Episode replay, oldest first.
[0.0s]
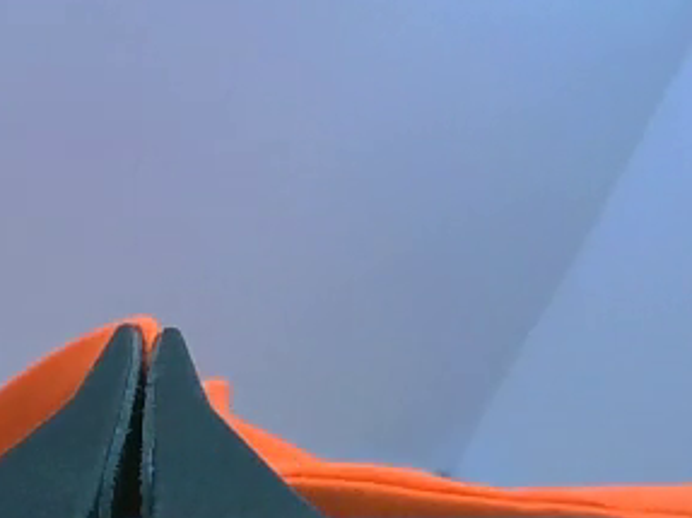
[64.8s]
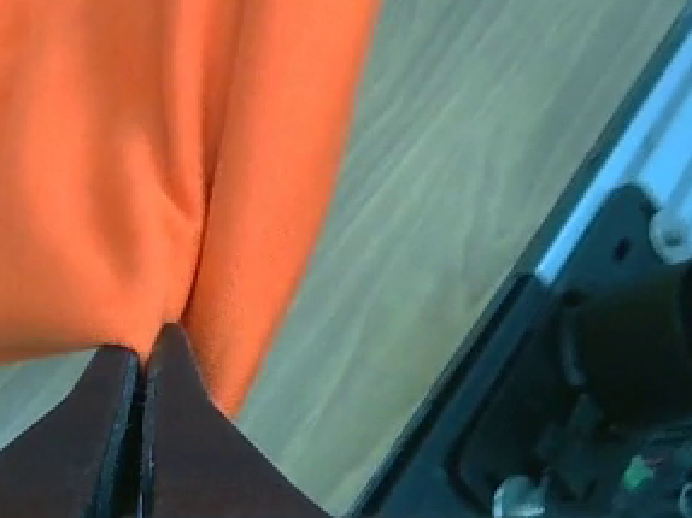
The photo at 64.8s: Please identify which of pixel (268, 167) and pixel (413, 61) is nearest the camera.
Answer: The closer one is pixel (268, 167).
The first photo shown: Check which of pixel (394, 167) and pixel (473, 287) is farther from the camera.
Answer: It's pixel (473, 287).
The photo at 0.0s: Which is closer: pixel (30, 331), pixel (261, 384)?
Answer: Pixel (30, 331) is closer.
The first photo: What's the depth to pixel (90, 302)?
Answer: About 75.0cm.
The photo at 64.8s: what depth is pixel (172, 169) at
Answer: Close to 14.6cm.
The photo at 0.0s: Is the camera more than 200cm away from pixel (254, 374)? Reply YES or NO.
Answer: NO
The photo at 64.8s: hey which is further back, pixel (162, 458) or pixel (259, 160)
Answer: Probably pixel (259, 160).
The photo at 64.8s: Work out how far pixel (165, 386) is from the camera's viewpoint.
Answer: Somewhere near 11.2cm.
